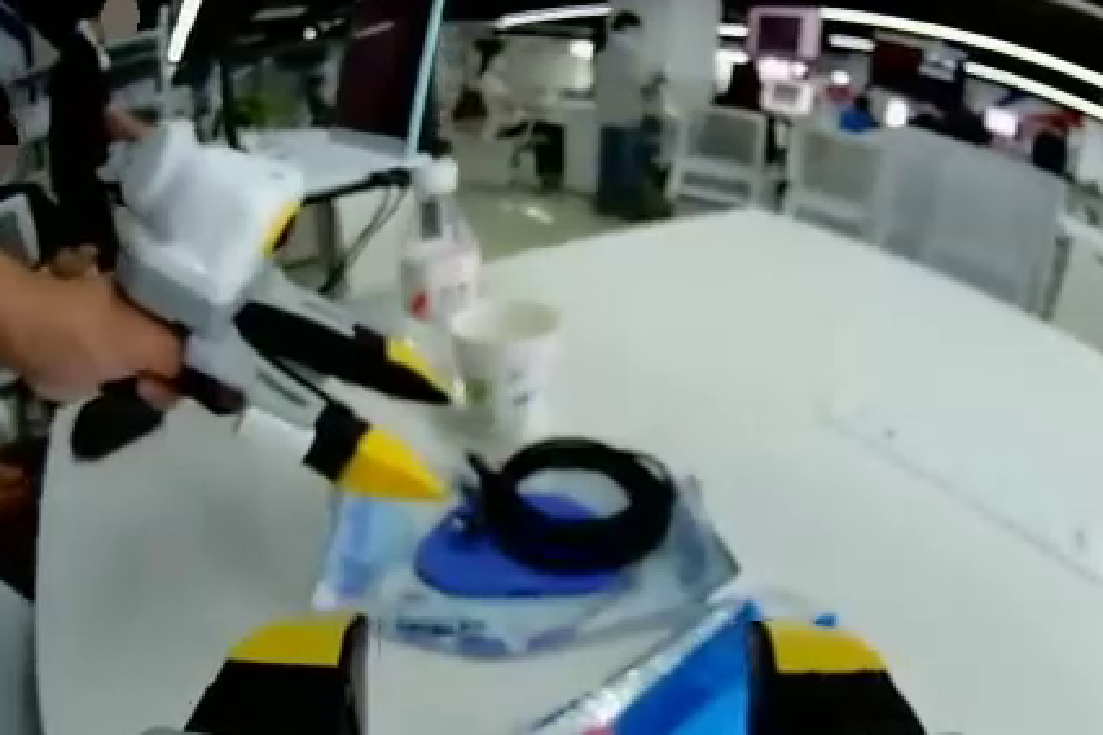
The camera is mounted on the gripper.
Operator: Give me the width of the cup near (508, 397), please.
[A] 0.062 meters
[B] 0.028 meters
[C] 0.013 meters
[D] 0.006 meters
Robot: [A]
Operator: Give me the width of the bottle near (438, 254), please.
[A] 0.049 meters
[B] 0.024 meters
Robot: [A]
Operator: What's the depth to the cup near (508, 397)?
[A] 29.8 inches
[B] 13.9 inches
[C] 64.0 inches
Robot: [B]
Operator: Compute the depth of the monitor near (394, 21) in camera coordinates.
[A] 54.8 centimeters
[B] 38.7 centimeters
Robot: [A]
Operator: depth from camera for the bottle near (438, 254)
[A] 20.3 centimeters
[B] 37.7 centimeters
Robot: [B]
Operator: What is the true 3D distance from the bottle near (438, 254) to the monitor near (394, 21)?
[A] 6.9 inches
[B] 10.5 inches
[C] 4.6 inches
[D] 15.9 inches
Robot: [D]
